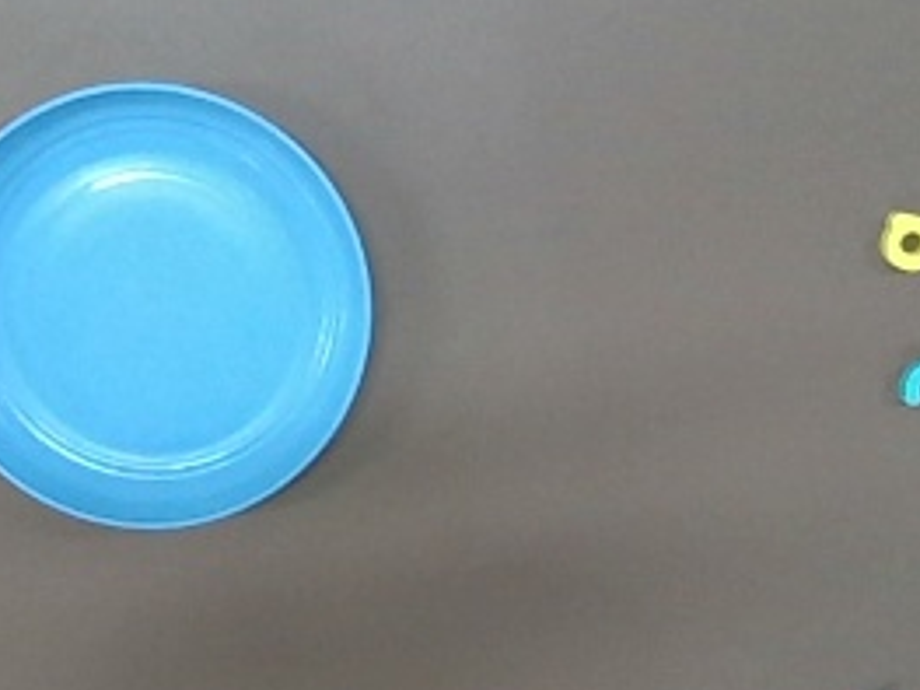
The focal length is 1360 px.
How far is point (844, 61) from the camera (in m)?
0.60
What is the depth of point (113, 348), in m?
0.61
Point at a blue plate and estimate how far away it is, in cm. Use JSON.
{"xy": [145, 264], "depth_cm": 60.9}
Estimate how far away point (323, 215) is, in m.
0.60
